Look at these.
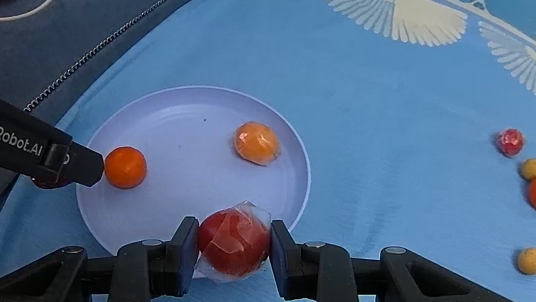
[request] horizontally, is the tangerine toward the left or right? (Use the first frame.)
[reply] Left.
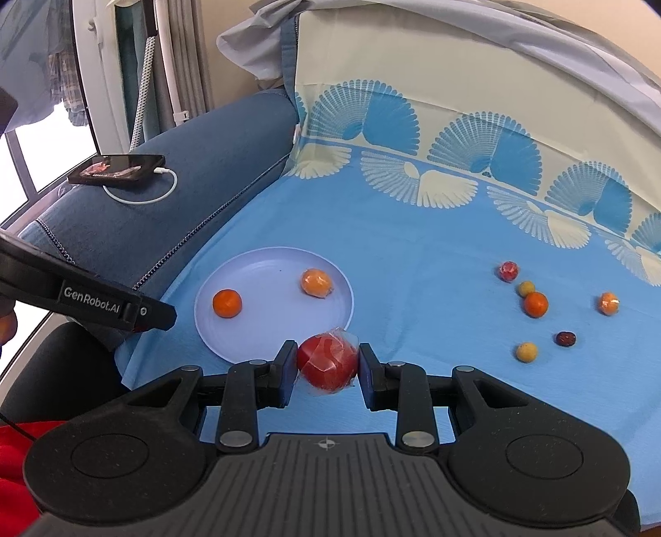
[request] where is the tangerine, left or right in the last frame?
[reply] Right.
